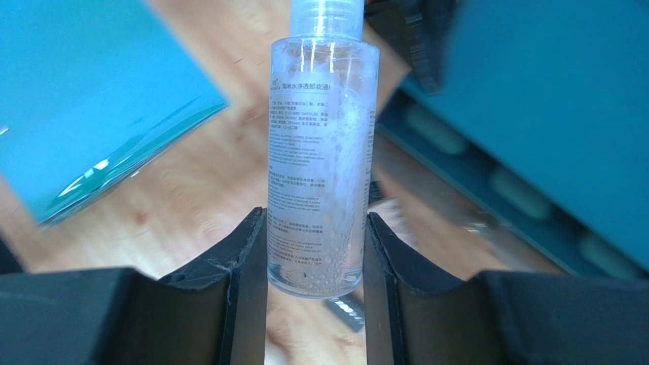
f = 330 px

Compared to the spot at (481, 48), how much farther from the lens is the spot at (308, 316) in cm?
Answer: 9.0
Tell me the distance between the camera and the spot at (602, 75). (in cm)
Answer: 26.7
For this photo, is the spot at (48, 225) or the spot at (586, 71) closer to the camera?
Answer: spot at (586, 71)
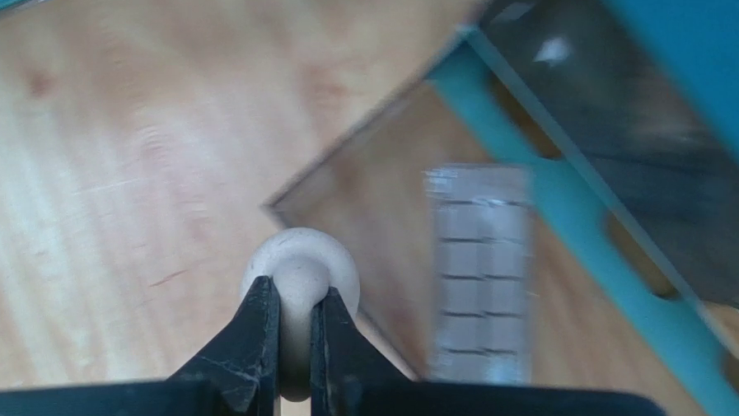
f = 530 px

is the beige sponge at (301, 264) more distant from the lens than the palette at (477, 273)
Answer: no
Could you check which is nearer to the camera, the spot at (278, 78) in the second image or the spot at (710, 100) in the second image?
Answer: spot at (710, 100) in the second image
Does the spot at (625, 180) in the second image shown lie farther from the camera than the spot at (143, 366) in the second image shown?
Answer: no
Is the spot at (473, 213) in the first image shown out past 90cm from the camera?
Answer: no
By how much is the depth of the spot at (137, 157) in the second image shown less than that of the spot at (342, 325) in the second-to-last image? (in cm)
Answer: 5.9
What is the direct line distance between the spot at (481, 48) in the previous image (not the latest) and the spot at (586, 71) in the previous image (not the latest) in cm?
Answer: 8.8
